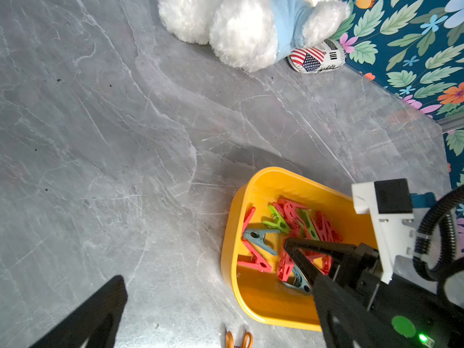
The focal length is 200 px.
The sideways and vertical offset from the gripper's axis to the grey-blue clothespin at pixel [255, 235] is 4.4cm to the right and 11.0cm down.
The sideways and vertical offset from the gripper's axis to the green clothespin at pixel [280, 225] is 8.5cm to the right and 10.9cm down.
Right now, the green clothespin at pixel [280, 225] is 21.8cm from the gripper tips.
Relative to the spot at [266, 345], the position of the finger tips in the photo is higher.
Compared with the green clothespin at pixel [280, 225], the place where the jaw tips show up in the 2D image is lower.
